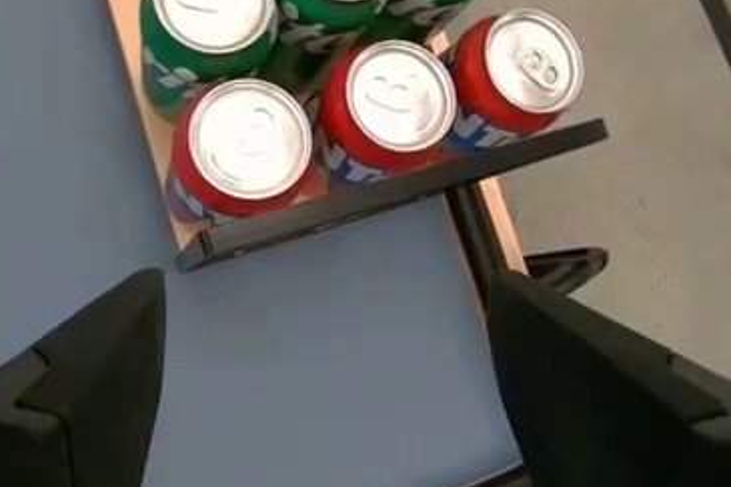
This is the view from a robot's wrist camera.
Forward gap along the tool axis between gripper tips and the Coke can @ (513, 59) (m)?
approximately 0.229 m

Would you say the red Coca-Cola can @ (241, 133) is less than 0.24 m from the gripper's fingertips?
yes

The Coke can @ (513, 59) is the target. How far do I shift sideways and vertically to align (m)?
0.108 m to the right, 0.003 m up

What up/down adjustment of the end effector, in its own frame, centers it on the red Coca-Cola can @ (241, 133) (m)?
0.021 m down

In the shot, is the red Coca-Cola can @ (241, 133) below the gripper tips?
no

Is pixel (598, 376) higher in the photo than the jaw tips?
no

